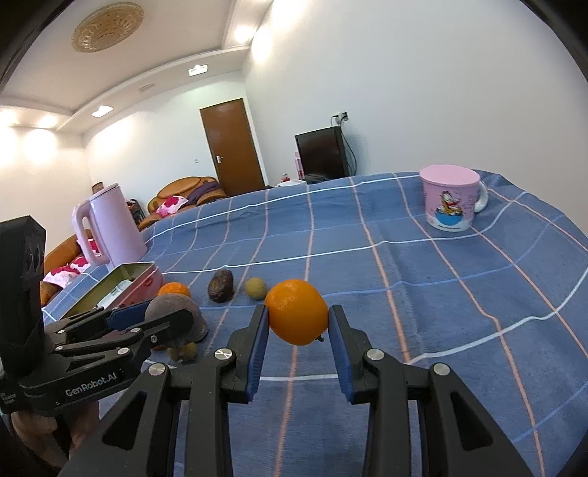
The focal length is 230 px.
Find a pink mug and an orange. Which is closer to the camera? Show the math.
Pink mug: at (452, 198), depth ~ 25.8 cm
Orange: at (296, 316), depth ~ 11.3 cm
Depths: 11.3 < 25.8
Closer to the camera: orange
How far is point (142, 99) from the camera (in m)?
2.781
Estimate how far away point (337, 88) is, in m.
1.380
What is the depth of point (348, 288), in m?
0.231
